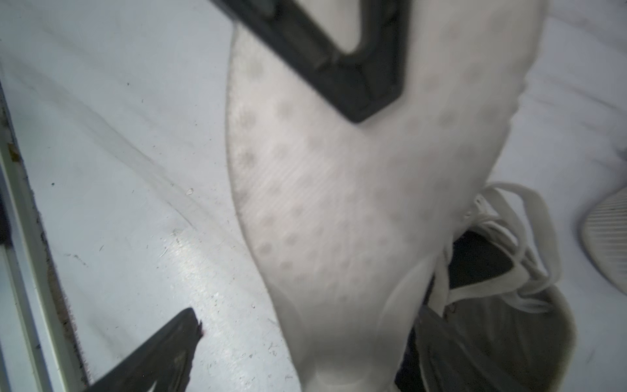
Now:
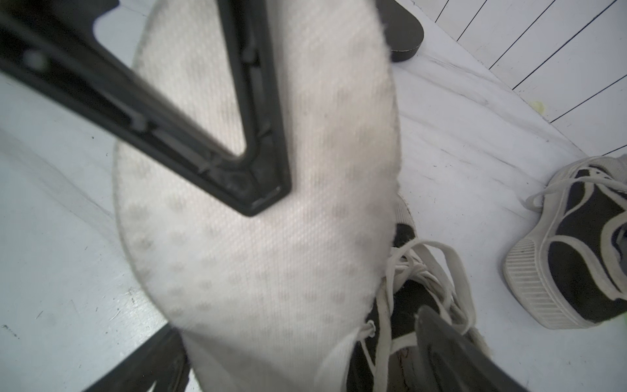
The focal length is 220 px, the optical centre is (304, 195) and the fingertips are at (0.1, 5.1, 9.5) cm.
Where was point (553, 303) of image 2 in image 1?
out of view
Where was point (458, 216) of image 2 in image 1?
[529, 168]
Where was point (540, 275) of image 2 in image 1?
out of view
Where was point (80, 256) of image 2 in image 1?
[128, 198]
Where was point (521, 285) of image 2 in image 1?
[605, 247]
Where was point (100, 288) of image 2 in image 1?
[148, 228]
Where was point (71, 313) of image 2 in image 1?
[126, 249]
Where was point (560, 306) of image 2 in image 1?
out of view
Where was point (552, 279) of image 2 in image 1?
out of view
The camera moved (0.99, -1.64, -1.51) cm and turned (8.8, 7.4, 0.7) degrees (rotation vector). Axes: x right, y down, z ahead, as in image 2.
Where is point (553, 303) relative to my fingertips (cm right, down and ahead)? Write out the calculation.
Same point in image 1: out of view, so can't triangulate
Estimated depth ≈ 20.8 cm
Right of the camera ≈ 23.6 cm
Down from the camera ≈ 9.6 cm
From the fingertips = (right, down, depth) − fingertips = (23.6, 9.6, 20.8) − (0.1, 5.1, 9.5) = (23.5, 4.5, 11.3) cm
Is that point where the fingertips would close? no
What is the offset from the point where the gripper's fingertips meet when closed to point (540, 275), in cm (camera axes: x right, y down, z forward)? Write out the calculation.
Same point in image 1: out of view, so can't triangulate
Estimated depth ≈ 21.3 cm
Right of the camera ≈ 23.0 cm
Down from the camera ≈ 7.2 cm
From the fingertips = (right, down, depth) − fingertips = (23.0, 7.2, 21.3) − (0.1, 5.1, 9.5) = (22.9, 2.1, 11.8) cm
Is that point where the fingertips would close? no
